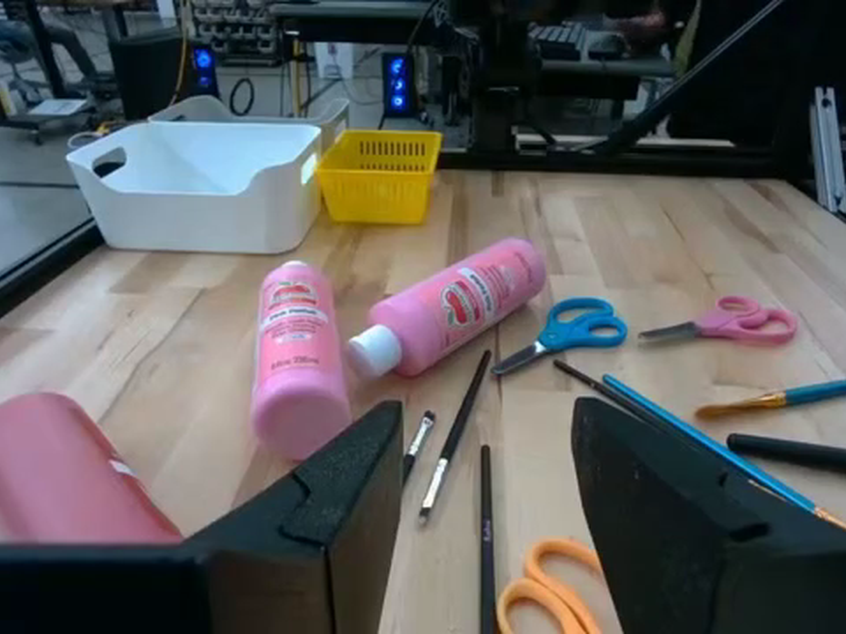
Prompt: If the camera photo were rotated 180 degrees, which side of the white cap near (372,346) would the blue scissors near (568,333) appear on: right or left?
Response: Left.

Prompt: Taking x to grow rightward, would the offset dx = x_object - x_centre for the red tube be positive or negative?
Response: Negative.

Prompt: Suppose wrapping paper unrolled sideways across the frame reached the blue scissors near (568,333) first and the red tube second. Which edge, right or left, did it start at?
Response: Right.

Prompt: If the red tube and the white cap near (372,346) were slid sideways until both sat on one line of sight from the camera, which would be hidden behind the other, the white cap near (372,346) or the red tube?
Response: The white cap.

Prompt: Would pulling the white cap near (372,346) toward the orange scissors near (536,587) mean dragging it to the left in the image?
Response: No.

Prompt: Relative to the red tube, does the blue scissors near (568,333) belong to the background or the foreground of the shot?
Response: The background.

